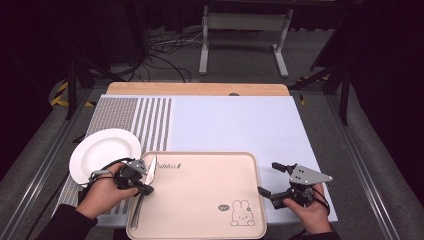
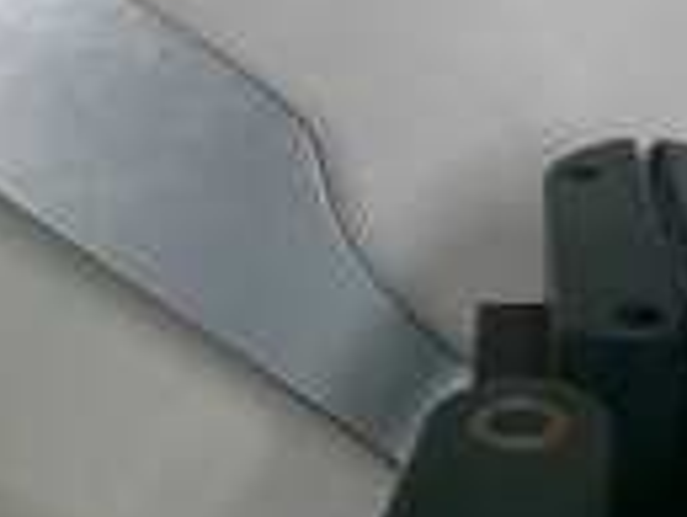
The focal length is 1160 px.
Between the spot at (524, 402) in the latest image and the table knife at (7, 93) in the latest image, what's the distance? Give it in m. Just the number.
0.059
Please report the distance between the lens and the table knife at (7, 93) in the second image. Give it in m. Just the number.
0.110
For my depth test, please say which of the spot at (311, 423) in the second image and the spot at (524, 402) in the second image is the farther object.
spot at (311, 423) in the second image
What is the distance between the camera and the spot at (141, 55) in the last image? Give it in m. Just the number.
0.111
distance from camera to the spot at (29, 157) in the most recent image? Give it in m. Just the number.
0.109
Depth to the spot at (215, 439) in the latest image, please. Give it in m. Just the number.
0.106
